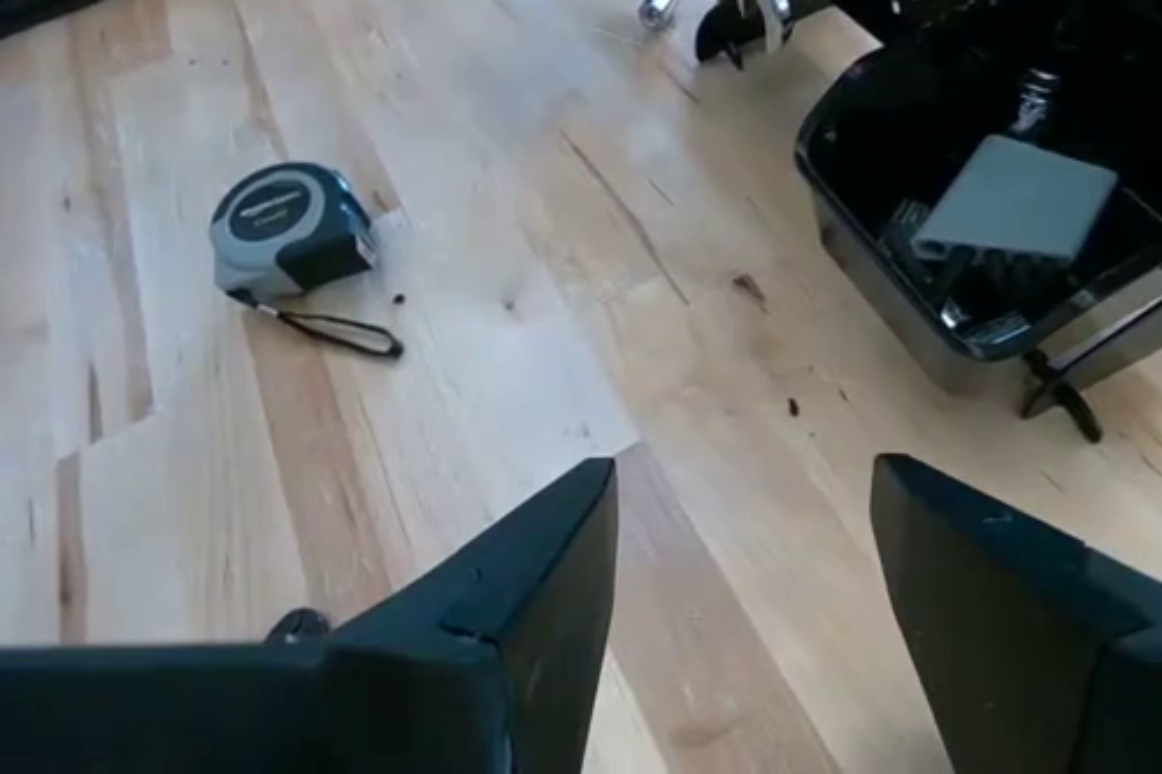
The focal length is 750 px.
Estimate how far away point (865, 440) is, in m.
0.27
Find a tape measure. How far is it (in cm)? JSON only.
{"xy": [291, 226], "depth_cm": 32.7}
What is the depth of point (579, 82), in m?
0.41
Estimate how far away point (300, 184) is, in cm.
33.9
